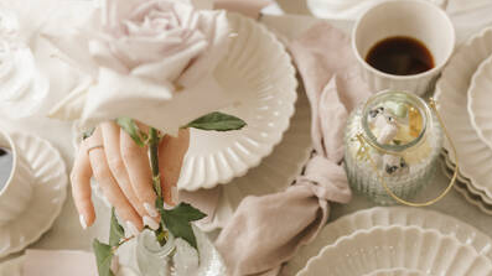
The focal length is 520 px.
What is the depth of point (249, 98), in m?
0.659
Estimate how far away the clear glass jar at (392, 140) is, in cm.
55.3
